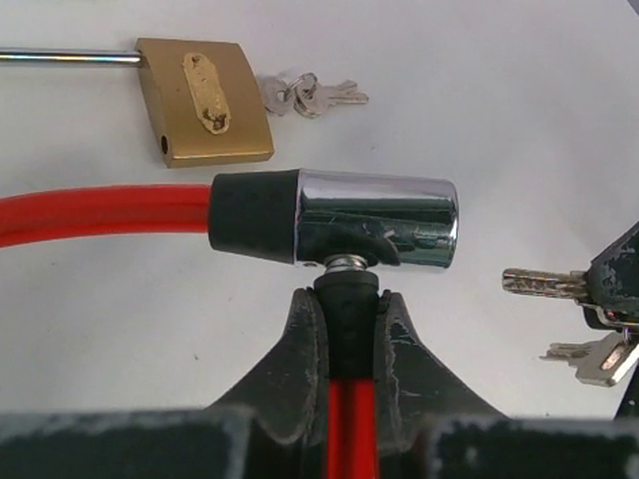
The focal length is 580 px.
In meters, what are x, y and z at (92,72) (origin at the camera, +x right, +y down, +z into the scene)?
(-0.091, -0.067, 0.240)

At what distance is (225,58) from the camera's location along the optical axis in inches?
10.12

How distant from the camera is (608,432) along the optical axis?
0.032 m

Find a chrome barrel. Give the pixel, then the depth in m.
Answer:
(378, 218), 0.136 m

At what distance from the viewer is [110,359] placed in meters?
0.206

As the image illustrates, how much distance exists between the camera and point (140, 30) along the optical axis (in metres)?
0.258

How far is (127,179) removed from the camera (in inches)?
9.11

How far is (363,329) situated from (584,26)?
0.441 meters

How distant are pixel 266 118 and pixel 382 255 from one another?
0.134m

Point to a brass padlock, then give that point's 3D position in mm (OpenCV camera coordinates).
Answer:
(205, 103), at (-46, -56, 242)

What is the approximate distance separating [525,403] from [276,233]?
0.680 feet

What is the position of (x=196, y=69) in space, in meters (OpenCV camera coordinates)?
(-0.051, -0.071, 0.246)

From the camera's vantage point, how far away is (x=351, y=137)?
295 mm

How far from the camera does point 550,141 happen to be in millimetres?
377

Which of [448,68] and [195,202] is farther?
[448,68]

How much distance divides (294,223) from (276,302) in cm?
11.2

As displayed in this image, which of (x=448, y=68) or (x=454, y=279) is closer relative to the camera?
(x=454, y=279)

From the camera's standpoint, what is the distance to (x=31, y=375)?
193mm

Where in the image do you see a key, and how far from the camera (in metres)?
(542, 284), 0.151 metres
